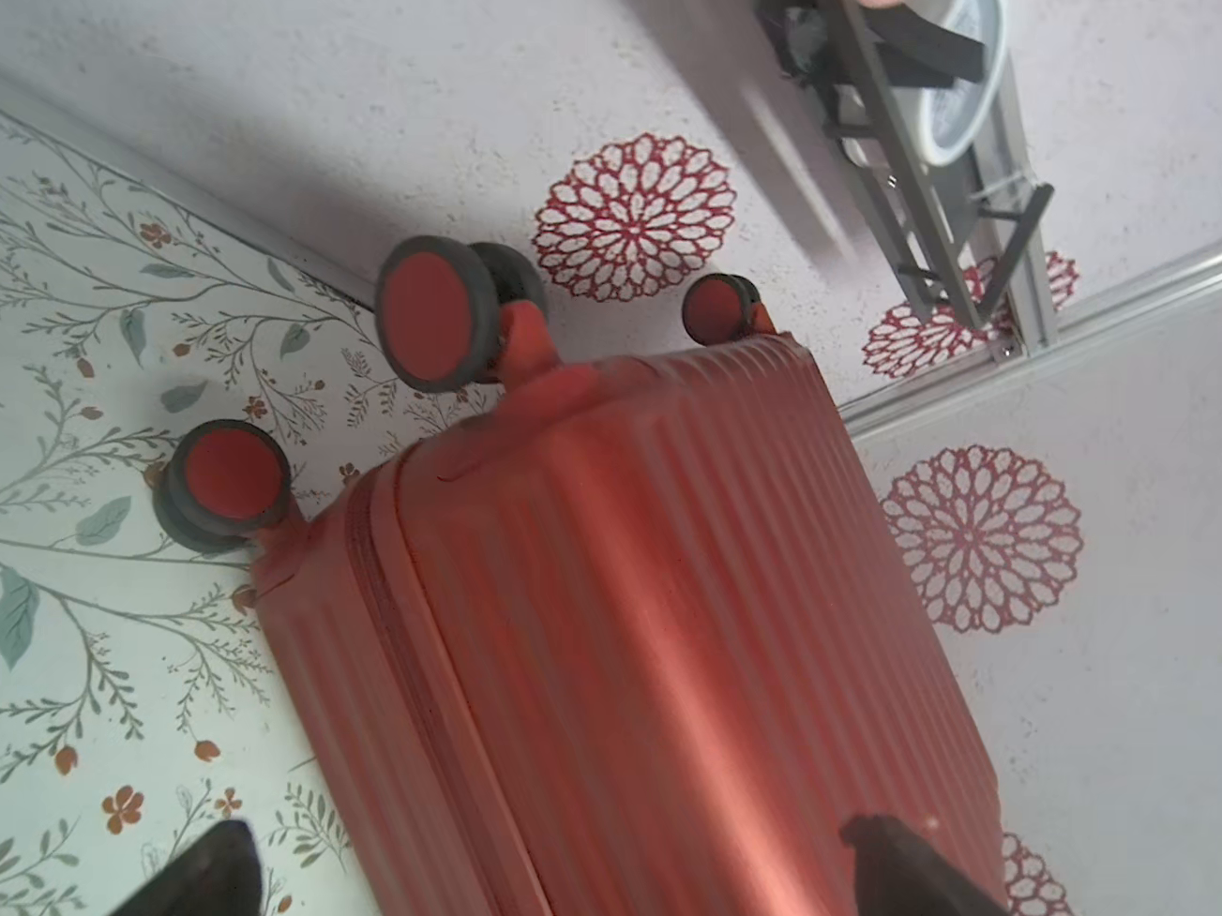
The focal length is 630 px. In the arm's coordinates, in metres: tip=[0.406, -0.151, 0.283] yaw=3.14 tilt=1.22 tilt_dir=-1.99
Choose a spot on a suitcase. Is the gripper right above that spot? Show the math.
Suitcase: at (643, 665)
Going straight down, the gripper lands at: (66, 895)
Offset right in the picture ≈ 0.092 m
Offset up in the picture ≈ 0.060 m
Picture right, in the arm's axes = (cos(yaw), sin(yaw)) = (cos(3.14), sin(3.14)) = (-1.000, 0.002)
Picture up, in the arm's axes = (-sin(yaw), cos(yaw)) = (-0.002, -1.000)
Move = offset right * picture right + offset up * picture up = 0.092 * (-1.000, 0.002) + 0.060 * (-0.002, -1.000) = (-0.092, -0.060) m
Goal = tip + move = (0.406, -0.151) + (-0.092, -0.060) = (0.314, -0.211) m
Distance to move = sqrt((-0.092)^2 + (-0.060)^2) = 0.110 m
Lined up (within 0.02 m)? 0.110 >= 0.02, so no
